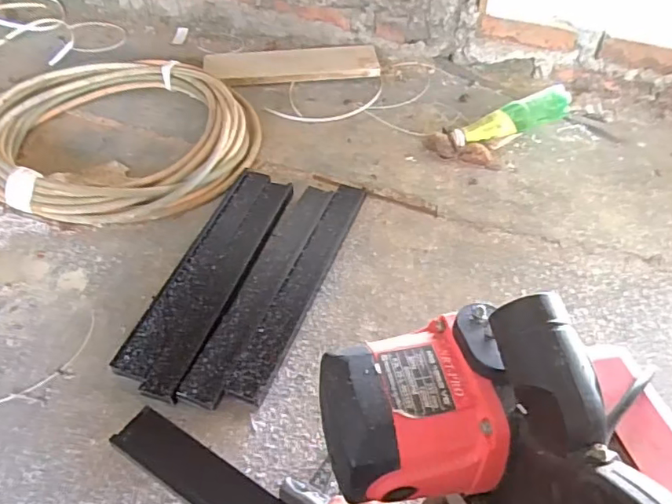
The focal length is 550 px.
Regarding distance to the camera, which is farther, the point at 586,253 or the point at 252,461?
the point at 586,253

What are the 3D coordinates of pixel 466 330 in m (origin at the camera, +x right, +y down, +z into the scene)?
(0.086, 0.052, 0.365)

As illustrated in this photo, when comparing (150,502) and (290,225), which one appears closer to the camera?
(150,502)

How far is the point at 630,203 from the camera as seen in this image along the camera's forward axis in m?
0.880

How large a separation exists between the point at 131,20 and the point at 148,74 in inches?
12.21

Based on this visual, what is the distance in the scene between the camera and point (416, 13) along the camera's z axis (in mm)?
1100

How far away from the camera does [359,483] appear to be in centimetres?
34.1

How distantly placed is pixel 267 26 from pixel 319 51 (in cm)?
15.2

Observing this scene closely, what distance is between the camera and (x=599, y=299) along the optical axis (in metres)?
0.748

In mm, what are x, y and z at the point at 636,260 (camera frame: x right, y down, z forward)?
(428, 11, 791)

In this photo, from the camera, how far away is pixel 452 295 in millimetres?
740

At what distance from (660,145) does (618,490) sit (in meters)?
0.890

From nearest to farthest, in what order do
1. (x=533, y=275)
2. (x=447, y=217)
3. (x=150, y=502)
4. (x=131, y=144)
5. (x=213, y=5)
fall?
1. (x=150, y=502)
2. (x=533, y=275)
3. (x=447, y=217)
4. (x=131, y=144)
5. (x=213, y=5)

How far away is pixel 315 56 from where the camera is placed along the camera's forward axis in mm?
1100

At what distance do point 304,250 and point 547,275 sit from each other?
0.341m

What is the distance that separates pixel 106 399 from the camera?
0.623 m

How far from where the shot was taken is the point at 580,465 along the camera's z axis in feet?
0.910

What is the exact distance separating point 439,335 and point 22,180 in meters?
0.682

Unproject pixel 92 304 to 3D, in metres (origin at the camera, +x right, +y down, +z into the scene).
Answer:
(-0.318, 0.068, 0.714)

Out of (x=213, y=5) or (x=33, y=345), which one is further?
(x=213, y=5)

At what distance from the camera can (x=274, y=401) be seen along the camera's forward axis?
2.080 ft

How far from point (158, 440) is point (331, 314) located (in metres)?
0.286

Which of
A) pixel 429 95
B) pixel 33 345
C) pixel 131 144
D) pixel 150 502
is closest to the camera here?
pixel 150 502
